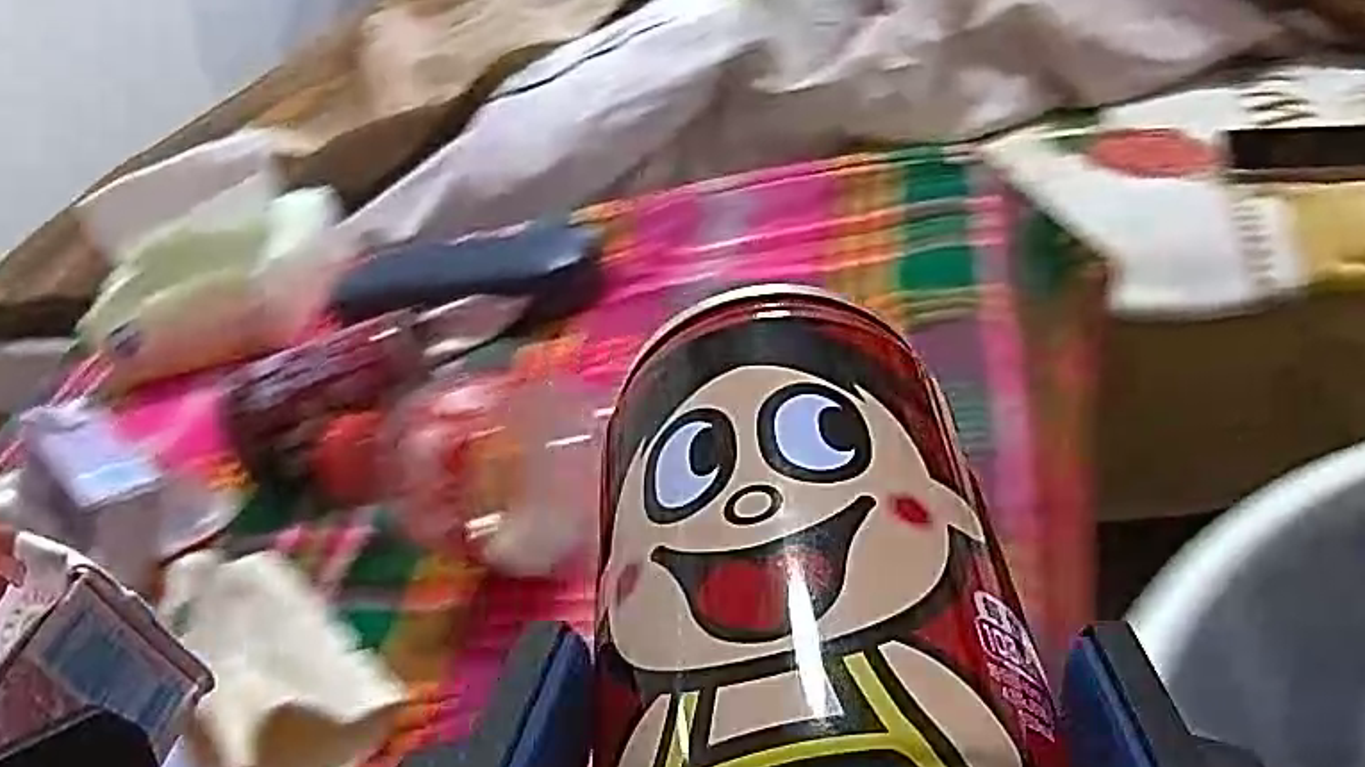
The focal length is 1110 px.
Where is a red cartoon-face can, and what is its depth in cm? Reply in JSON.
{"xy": [823, 621], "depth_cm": 9.9}
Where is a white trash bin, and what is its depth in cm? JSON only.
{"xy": [1269, 532], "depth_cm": 27.0}
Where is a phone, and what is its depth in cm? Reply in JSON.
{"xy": [1340, 152], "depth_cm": 66.4}
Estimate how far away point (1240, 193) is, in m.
0.65
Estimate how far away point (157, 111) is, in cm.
170.6
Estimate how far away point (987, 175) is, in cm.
48.8
